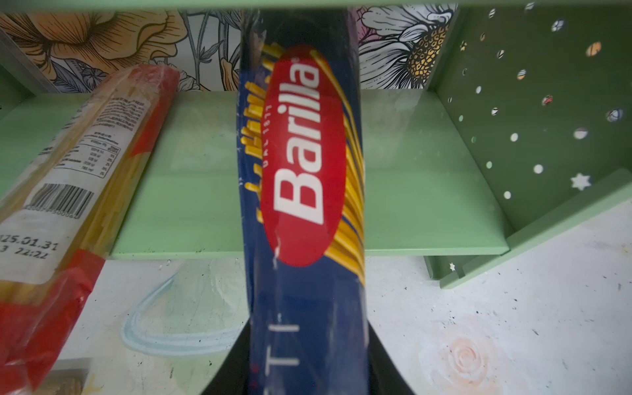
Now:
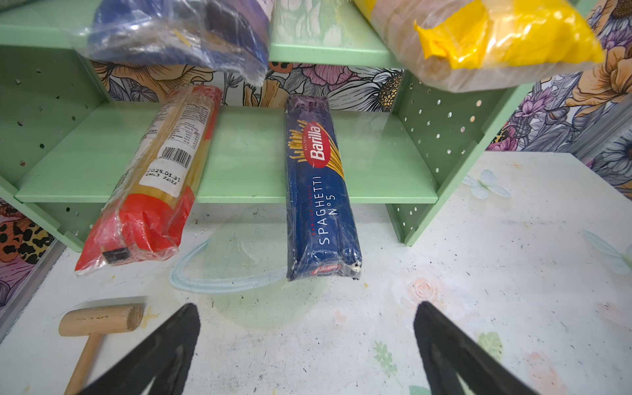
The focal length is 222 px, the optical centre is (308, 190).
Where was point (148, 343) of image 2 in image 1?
on the gripper
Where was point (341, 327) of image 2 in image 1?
out of view
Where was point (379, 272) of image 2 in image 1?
[400, 328]
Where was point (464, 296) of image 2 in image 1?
[531, 372]
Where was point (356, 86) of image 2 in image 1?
[375, 49]
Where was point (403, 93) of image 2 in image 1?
[448, 58]
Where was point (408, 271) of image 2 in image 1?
[442, 327]
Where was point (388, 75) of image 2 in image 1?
[423, 29]
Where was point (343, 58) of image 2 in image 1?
out of view
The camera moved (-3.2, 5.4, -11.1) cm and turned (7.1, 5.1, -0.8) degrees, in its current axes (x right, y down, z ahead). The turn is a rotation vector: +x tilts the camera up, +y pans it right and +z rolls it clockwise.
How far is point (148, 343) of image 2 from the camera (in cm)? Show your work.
Match in image 1: it moves with the camera, so can't triangulate
Depth by eye ≈ 7.0 cm
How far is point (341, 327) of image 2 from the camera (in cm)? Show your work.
Match in image 1: out of view, so can't triangulate
Depth by eye ≈ 29.1 cm
